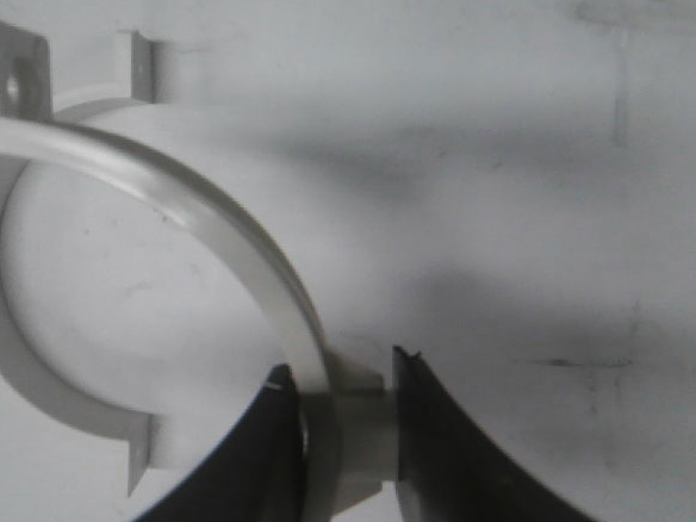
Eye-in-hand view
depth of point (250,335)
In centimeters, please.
Somewhere near 20.8 centimeters.
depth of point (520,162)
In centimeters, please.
Somewhere near 20.2 centimeters.
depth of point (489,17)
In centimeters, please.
Somewhere near 19.6 centimeters.
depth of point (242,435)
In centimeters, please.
Somewhere near 8.7 centimeters.
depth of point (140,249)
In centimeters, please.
Somewhere near 20.4 centimeters.
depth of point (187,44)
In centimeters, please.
Somewhere near 19.5 centimeters.
